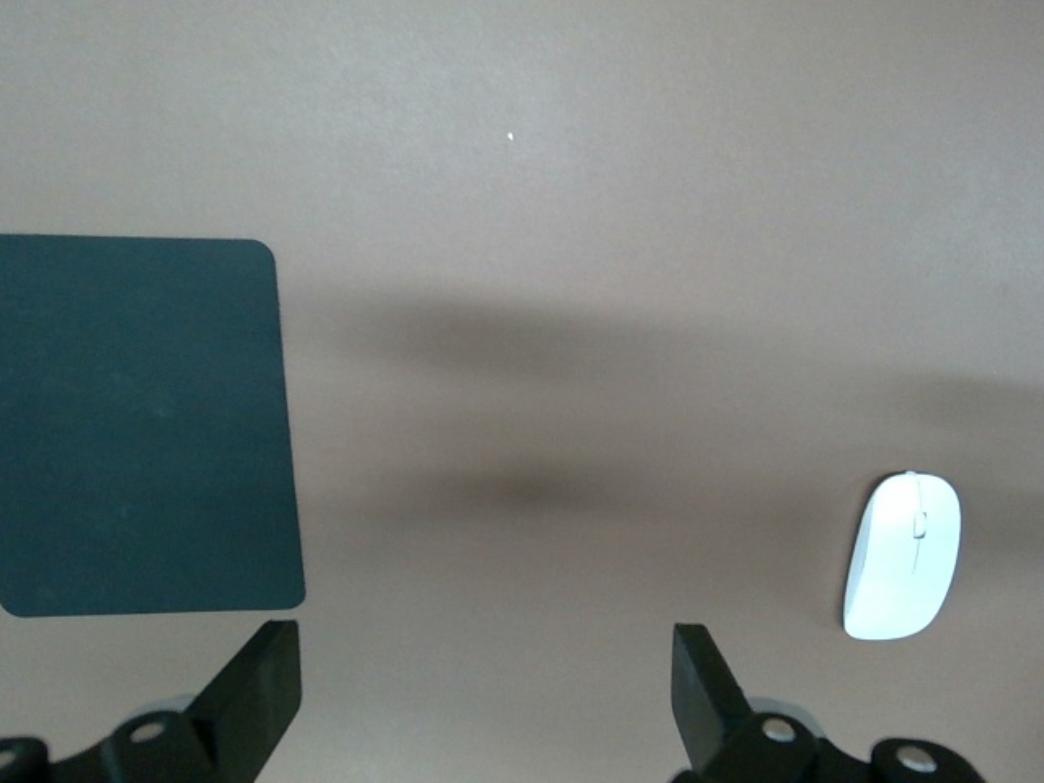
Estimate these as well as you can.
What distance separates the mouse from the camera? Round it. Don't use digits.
Thirty-six centimetres.
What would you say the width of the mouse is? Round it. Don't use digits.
Six centimetres.
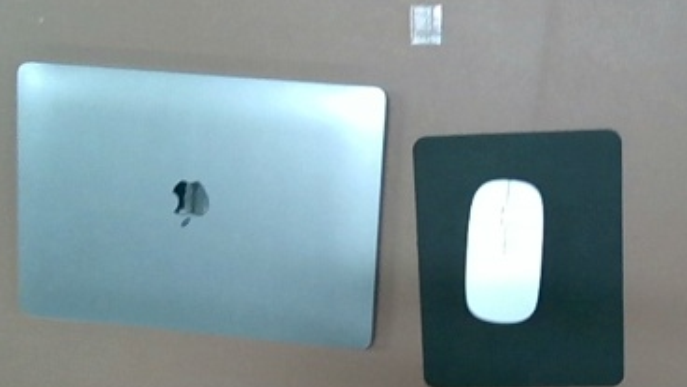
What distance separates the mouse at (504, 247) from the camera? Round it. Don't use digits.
Fifty-eight centimetres.
